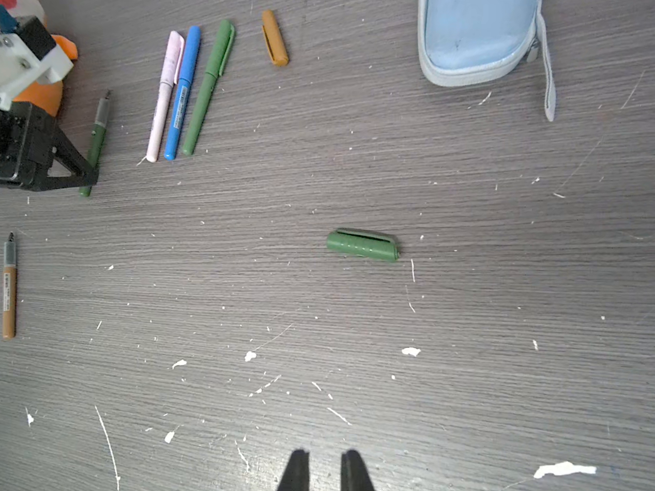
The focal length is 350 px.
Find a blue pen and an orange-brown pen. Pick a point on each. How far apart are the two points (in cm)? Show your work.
Blue pen: pixel (192, 46), depth ~ 37.0 cm
Orange-brown pen: pixel (9, 244), depth ~ 42.8 cm
Difference across the image ~ 31.3 cm
Depth difference = 42.8 - 37.0 = 5.8 cm
Straight-line distance = sqrt(difference across the image**2 + depth difference**2) = sqrt(31.3**2 + 5.8**2) = 31.8 cm
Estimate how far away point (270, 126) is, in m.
0.33
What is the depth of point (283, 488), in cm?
7.7
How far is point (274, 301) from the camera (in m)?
0.30
